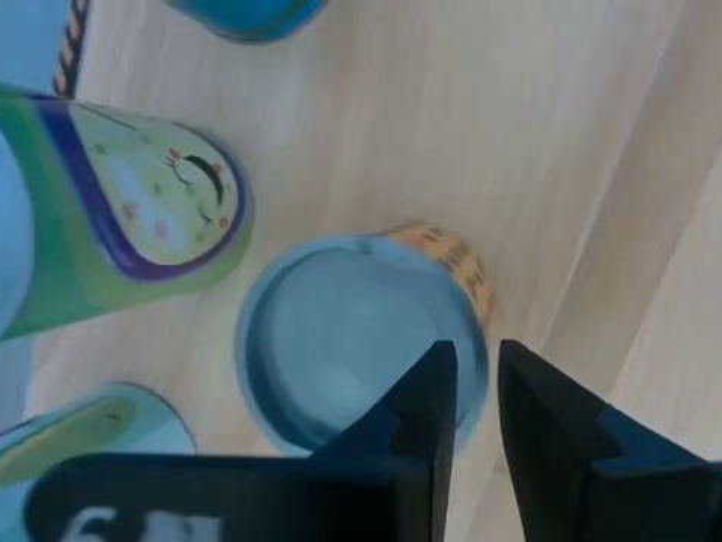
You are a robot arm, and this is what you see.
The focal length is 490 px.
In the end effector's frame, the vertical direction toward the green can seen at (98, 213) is up.
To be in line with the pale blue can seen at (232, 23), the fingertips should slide 7.3 centimetres to the left.
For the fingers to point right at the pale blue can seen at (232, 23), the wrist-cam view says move up.
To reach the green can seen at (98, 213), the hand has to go left.
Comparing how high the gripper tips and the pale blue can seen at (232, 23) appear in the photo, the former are lower.
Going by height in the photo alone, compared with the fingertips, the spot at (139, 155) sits higher.
